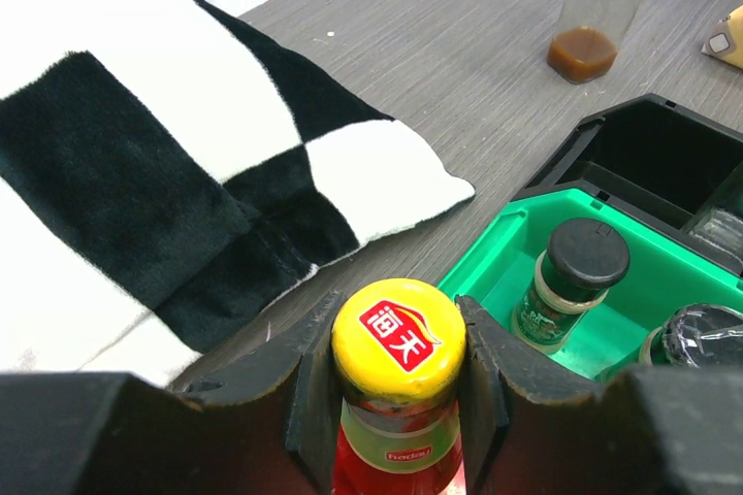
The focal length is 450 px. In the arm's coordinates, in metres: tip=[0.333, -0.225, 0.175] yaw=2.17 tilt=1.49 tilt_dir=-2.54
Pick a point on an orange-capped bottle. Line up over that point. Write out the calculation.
Orange-capped bottle: at (398, 335)
Spot straight below the gripper: (407, 423)
Gap right in the image ≈ 0.002 m
Gap up in the image ≈ -0.028 m (measured in the arm's xy plane; from this camera angle, the point appears above the landing spot)
Image right, in the arm's axes = (cos(yaw), sin(yaw)) = (cos(2.17), sin(2.17)) = (-0.564, 0.826)
Image up, in the arm's axes = (-sin(yaw), cos(yaw)) = (-0.826, -0.564)
Move = gap right × image right + gap up × image up = 0.002 × (-0.564, 0.826) + (-0.028) × (-0.826, -0.564) = (0.022, 0.017) m
Goal = tip + move = (0.333, -0.225) + (0.022, 0.017) = (0.355, -0.208) m
Length of the move = √(0.022² + 0.017²) = 0.028 m
Already lined up (within 0.02 m)? 0.028 ≥ 0.02, so no
